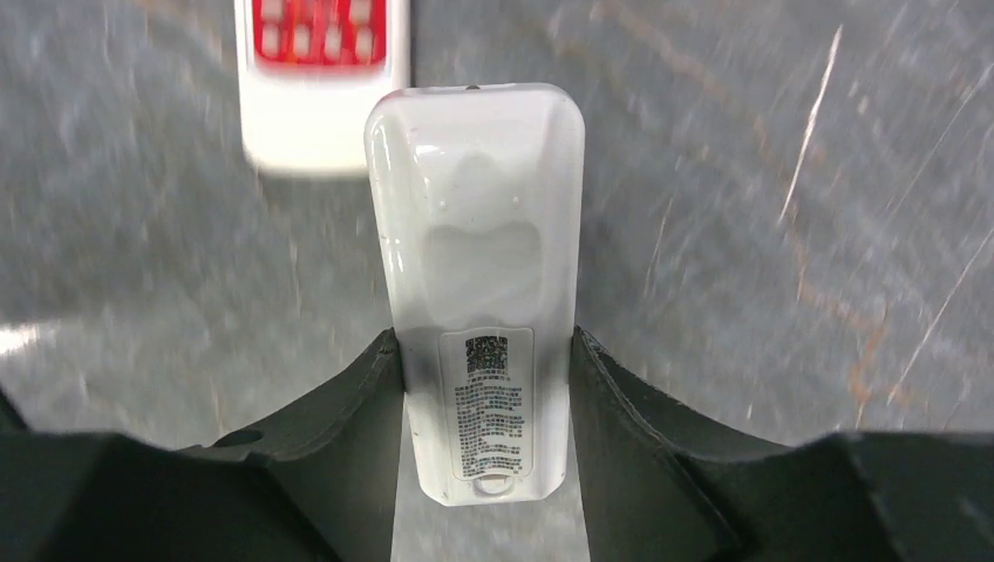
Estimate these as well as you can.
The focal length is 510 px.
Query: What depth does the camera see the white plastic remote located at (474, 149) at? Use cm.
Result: It's about 10.6 cm away.
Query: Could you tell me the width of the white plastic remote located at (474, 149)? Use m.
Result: Best guess: 0.047 m.
